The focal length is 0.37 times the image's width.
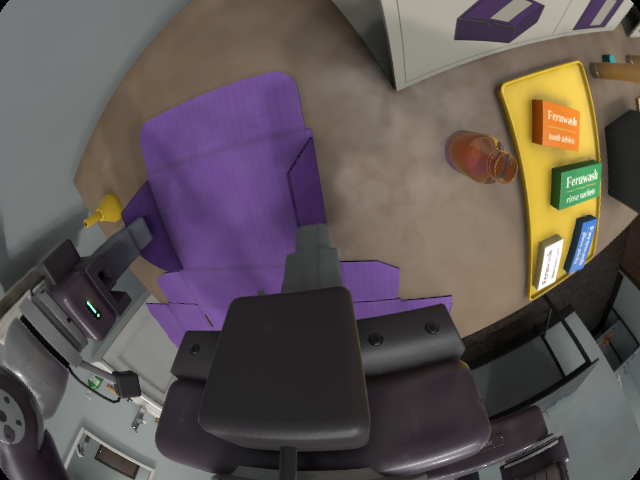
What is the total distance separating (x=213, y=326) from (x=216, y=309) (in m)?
0.049

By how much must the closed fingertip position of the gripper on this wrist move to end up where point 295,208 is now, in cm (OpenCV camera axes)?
(-1.5, -2.4, 0.9)

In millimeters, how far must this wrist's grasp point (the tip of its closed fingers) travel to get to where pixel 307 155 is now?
74

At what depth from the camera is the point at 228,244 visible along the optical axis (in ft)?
0.830

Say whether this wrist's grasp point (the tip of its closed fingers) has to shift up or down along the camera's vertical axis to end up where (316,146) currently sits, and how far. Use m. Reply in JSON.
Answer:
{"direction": "up", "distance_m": 0.084}

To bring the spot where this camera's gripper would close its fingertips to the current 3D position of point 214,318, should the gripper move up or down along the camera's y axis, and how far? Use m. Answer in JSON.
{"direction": "down", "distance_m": 0.118}

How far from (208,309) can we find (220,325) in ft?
0.116

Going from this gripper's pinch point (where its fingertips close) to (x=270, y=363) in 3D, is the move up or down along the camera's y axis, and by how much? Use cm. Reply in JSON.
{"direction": "down", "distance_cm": 2.2}

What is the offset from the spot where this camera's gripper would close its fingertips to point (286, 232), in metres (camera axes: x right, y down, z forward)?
(-0.031, -0.009, 0.080)

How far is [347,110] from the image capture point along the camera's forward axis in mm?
179

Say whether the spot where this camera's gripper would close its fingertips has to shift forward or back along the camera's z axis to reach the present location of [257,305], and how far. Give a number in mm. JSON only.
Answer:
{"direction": "back", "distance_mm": 104}

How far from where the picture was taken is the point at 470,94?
155 millimetres

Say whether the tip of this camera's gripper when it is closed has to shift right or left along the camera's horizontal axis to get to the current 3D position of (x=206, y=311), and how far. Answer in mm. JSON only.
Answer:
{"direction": "left", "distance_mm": 168}

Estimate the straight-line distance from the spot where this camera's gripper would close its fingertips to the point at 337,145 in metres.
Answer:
0.093

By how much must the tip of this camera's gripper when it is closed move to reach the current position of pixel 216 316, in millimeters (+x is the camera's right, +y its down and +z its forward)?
(-152, 113, 162)

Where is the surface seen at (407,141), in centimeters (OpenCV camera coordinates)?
(7.7, -8.7, 18.6)

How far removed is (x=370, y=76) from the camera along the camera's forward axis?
162 millimetres

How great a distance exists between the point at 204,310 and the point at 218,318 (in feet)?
0.081

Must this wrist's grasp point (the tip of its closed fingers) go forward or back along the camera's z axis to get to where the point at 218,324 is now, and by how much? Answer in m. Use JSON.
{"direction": "forward", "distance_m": 0.171}

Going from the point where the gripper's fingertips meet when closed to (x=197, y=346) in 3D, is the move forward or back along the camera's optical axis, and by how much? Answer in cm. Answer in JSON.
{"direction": "back", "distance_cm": 8.9}
